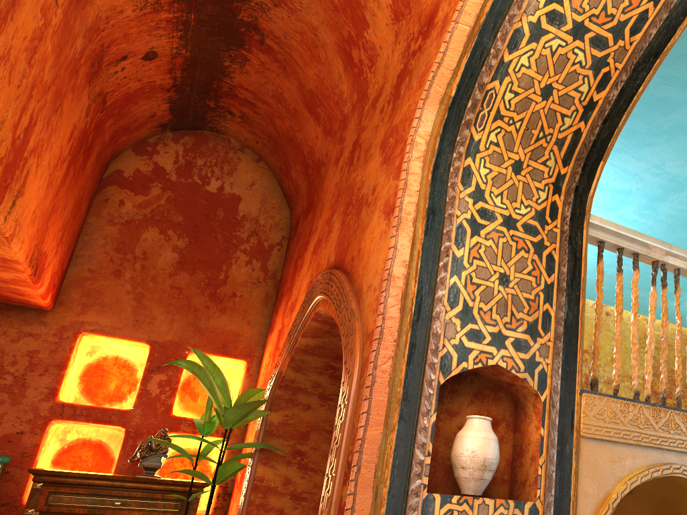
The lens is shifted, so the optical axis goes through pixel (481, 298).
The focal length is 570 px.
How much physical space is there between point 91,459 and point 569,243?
5879 mm

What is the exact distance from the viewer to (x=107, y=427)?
6027 millimetres

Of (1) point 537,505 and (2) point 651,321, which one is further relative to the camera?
(2) point 651,321

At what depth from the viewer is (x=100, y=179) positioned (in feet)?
20.3

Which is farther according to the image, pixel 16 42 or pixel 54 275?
pixel 54 275

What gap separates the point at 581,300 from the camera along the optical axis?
3386mm

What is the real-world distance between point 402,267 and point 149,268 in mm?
4684

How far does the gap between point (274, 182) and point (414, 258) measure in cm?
500

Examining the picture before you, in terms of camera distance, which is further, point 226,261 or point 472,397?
point 226,261

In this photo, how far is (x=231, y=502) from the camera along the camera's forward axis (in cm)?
600

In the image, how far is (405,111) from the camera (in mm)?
3628

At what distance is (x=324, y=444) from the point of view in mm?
5513

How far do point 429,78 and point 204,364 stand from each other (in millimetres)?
3678

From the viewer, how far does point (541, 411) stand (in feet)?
10.1

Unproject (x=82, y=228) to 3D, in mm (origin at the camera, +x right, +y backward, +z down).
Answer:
(-4208, -6016, -738)

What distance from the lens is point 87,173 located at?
5.52 meters

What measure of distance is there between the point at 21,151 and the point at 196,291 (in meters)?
2.95

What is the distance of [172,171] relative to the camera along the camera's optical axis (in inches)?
259

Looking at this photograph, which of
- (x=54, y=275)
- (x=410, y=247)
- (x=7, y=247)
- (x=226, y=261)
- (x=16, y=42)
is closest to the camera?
(x=410, y=247)

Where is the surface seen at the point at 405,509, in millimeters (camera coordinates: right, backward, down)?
(-325, -2575, 951)

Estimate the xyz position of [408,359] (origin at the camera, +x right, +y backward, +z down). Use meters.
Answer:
(-0.35, -2.75, 0.30)

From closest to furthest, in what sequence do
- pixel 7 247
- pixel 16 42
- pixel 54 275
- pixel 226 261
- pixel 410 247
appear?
pixel 410 247 → pixel 16 42 → pixel 7 247 → pixel 54 275 → pixel 226 261

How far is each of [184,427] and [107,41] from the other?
3.73 metres
